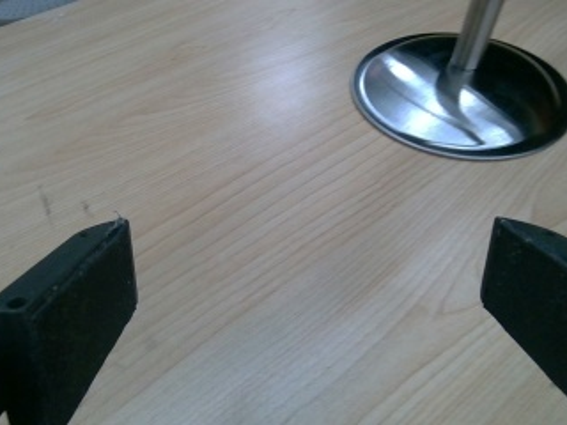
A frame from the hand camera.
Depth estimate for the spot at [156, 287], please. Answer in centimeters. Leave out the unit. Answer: 19.4
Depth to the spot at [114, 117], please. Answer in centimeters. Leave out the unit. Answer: 28.1
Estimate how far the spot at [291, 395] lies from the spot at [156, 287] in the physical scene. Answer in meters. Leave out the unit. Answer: 0.085
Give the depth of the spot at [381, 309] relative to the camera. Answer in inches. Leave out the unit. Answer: 7.2
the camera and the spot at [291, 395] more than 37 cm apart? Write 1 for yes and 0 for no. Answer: 0
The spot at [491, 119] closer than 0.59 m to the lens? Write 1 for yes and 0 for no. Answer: 1
